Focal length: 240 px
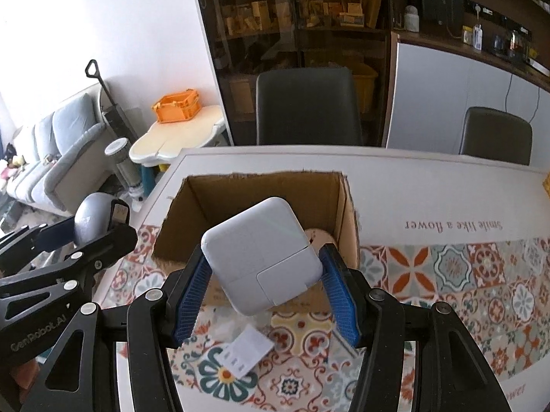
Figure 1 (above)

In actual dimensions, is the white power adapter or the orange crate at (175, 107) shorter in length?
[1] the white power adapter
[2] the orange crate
[1] the white power adapter
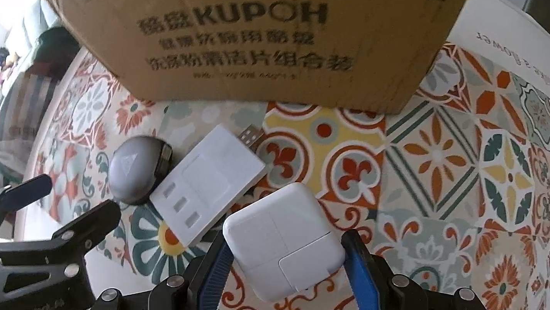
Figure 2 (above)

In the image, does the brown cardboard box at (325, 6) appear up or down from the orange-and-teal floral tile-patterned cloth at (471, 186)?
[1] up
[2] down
[1] up
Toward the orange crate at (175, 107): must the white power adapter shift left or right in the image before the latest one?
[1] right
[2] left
[2] left
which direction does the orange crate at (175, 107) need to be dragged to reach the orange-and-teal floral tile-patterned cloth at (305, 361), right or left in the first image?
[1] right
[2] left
[1] right
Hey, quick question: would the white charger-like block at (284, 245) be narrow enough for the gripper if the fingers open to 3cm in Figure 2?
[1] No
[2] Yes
[1] No
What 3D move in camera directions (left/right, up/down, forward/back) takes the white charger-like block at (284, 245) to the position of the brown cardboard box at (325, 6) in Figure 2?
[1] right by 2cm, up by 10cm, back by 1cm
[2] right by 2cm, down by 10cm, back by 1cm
[1] right by 2cm, up by 10cm, back by 1cm
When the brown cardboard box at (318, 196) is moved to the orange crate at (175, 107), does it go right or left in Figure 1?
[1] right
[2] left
[2] left
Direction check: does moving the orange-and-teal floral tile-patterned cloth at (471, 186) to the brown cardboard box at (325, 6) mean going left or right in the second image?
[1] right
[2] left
[2] left
